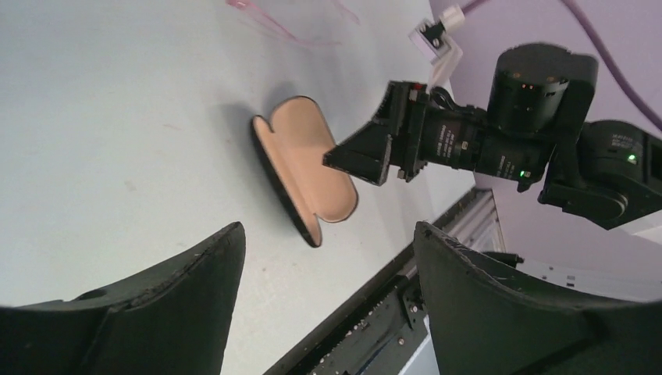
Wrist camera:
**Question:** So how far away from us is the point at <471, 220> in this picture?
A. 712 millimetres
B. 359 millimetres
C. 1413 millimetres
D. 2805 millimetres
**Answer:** A. 712 millimetres

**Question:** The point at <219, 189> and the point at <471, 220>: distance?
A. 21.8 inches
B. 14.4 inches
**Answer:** A. 21.8 inches

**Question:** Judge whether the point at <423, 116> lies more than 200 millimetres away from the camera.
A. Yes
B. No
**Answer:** A. Yes

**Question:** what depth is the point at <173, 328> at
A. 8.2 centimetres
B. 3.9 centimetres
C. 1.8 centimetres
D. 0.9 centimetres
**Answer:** A. 8.2 centimetres

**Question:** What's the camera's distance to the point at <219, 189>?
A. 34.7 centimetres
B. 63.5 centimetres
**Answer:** A. 34.7 centimetres

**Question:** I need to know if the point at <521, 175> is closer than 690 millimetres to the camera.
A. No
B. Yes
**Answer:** B. Yes

